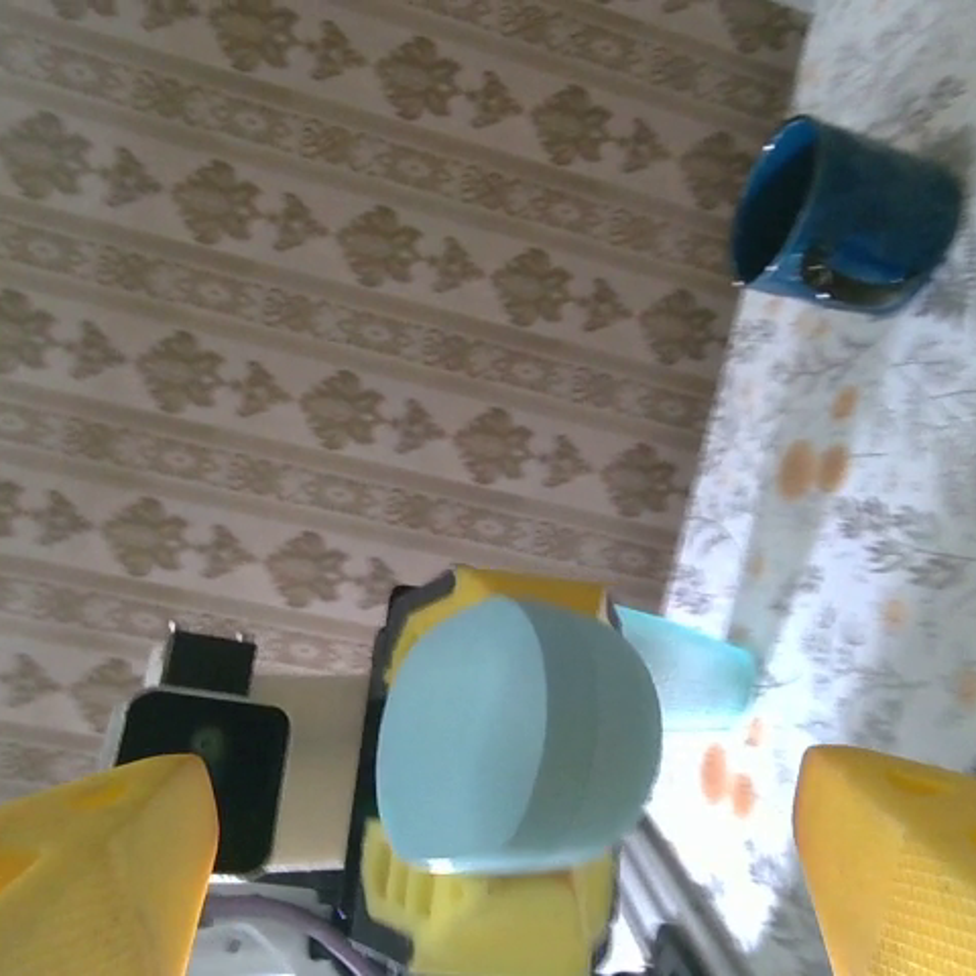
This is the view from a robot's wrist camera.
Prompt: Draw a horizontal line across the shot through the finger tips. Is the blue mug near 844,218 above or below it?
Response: above

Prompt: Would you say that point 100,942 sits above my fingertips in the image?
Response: no

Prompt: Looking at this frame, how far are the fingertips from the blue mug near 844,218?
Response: 37.1 cm

